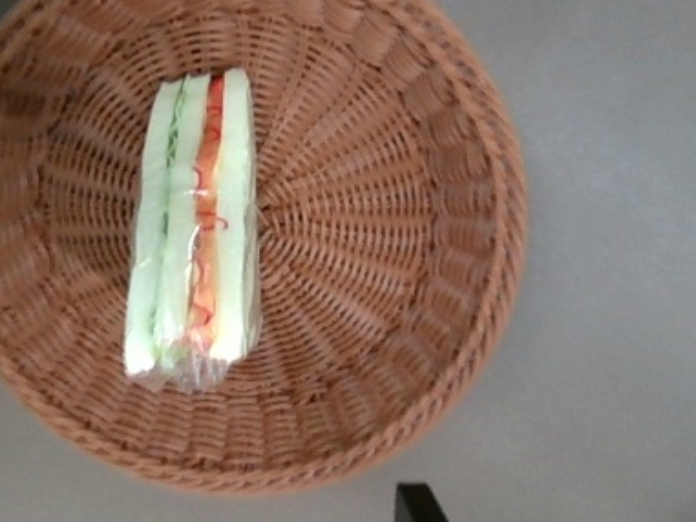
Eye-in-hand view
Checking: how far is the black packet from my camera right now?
no black packet in this image
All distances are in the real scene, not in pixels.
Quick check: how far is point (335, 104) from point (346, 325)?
about 125mm
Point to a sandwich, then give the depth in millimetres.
(192, 223), 303mm
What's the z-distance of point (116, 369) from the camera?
about 402mm
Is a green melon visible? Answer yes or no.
no
